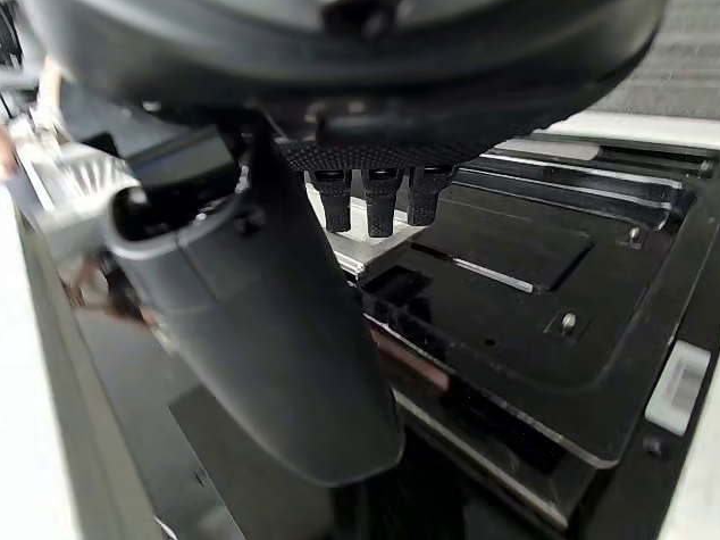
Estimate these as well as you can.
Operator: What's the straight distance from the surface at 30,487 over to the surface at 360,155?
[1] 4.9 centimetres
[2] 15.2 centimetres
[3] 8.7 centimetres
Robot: [2]
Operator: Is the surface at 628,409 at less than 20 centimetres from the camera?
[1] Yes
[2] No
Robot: [1]
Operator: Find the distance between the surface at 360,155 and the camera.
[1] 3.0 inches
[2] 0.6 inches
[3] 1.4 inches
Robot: [1]
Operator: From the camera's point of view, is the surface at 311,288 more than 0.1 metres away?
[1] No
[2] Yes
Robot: [1]
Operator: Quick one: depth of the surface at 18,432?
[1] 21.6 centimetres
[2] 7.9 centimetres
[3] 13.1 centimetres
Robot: [3]
